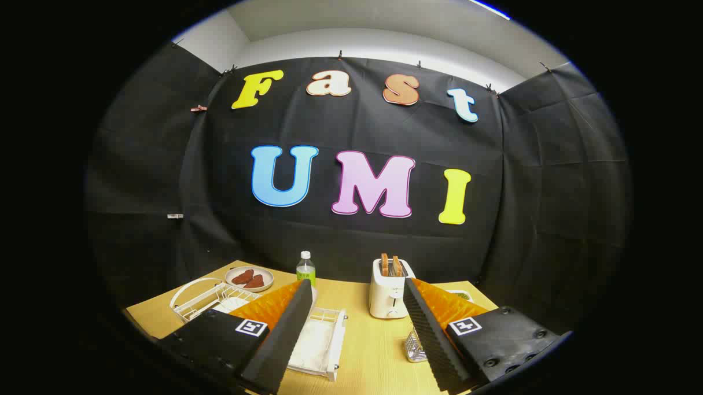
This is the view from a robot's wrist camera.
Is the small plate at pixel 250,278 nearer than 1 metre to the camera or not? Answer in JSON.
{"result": true}
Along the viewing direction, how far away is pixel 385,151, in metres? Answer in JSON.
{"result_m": 0.815}
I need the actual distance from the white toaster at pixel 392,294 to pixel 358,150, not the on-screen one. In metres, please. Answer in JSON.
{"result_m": 0.655}
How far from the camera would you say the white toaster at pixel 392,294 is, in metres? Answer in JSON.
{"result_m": 0.430}
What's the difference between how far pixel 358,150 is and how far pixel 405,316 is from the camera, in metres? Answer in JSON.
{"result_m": 0.375}
